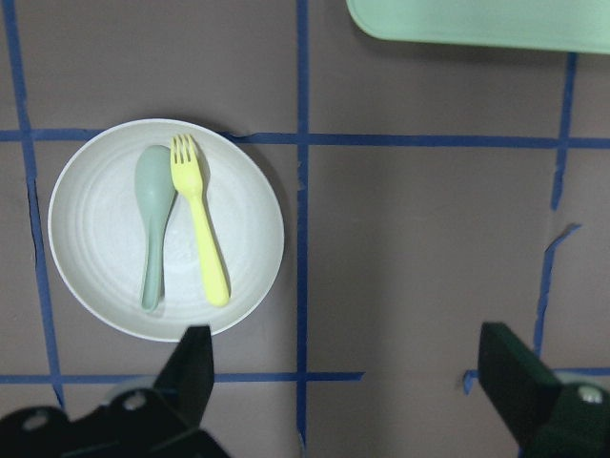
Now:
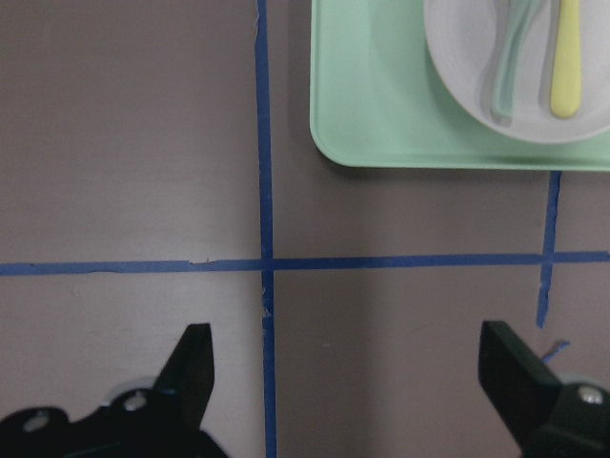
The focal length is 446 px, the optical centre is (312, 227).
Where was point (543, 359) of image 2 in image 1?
[555, 240]
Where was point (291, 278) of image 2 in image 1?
[324, 152]
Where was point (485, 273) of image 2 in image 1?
[504, 154]
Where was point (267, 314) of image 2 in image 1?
[301, 187]
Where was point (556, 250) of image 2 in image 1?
[570, 135]
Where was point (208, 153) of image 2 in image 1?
[251, 27]
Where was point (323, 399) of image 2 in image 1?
[350, 271]
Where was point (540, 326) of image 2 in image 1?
[554, 209]
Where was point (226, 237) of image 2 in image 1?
[265, 110]
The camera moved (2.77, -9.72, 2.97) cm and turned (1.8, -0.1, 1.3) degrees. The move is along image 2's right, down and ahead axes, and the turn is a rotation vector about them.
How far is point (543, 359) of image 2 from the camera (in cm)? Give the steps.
Match in image 1: (555, 240)
Lens distortion: small
Without the rotation = (555, 240) rotated by (-1.8, 0.1, -1.3) degrees = (557, 249)
Parallax in y = 249 - 359 = -110 px
Pixels from centre = 249 - 227 = 22 px
Depth = (focal length × move down - pixels from centre × move ahead) / parallax = (446 × (-9.72) - 22 × 2.97) / (-110) = (-4335.12 - 65.34) / (-110) = -4400.46 / (-110) = 40.0 cm
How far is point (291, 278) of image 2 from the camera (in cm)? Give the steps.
Match in image 1: (324, 152)
Lens distortion: small
Without the rotation = (324, 152) rotated by (-1.8, 0.1, -1.3) degrees = (323, 166)
Parallax in y = 166 - 278 = -112 px
Pixels from centre = 166 - 227 = -61 px
Depth = (focal length × move down - pixels from centre × move ahead) / parallax = (446 × (-9.72) - (-61) × 2.97) / (-112) = (-4335.12 - (-181.17)) / (-112) = -4153.95 / (-112) = 37.1 cm
